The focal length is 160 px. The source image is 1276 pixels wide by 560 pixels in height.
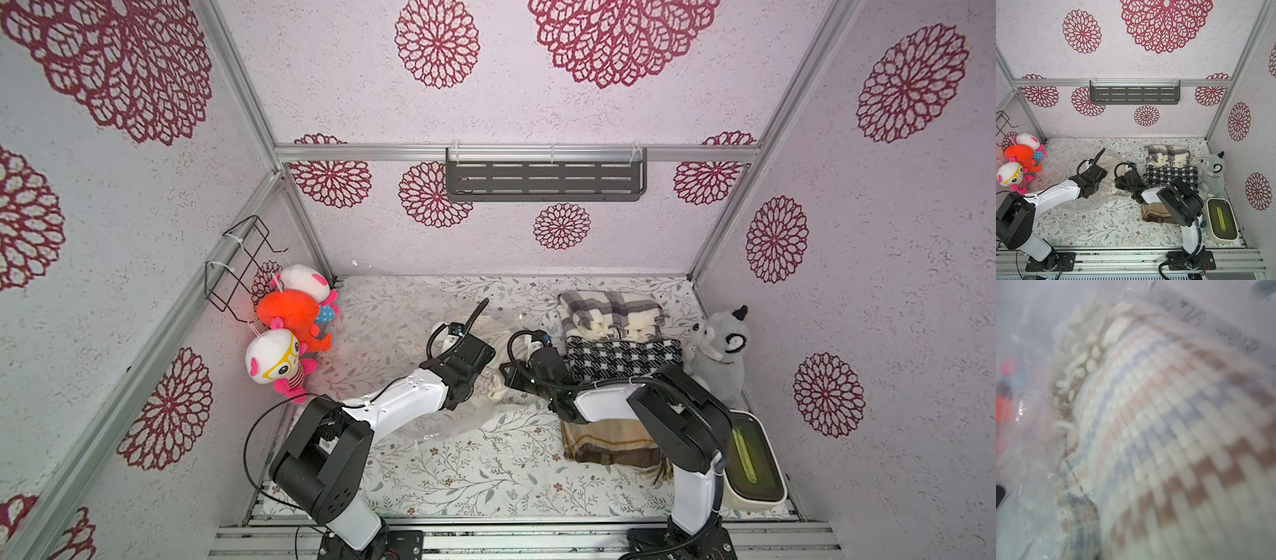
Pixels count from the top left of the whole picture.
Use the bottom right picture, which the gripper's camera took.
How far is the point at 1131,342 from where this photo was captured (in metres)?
0.068

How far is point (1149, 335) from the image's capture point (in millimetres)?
65

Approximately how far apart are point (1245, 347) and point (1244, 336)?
0.034 feet

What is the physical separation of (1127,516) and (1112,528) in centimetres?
1.0

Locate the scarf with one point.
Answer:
(1180, 425)

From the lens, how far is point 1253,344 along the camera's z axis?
0.414 ft

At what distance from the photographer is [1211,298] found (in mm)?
164

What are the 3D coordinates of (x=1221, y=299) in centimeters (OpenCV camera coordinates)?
(8.6, -11.3, 15.6)

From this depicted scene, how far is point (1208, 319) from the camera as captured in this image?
161mm

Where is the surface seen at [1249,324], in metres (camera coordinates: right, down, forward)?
(0.097, -0.076, 0.132)

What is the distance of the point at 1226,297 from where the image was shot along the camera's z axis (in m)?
0.153

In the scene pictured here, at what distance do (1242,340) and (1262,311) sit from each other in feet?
0.080

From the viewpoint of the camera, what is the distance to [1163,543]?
2.17 inches

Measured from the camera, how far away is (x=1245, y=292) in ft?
0.463
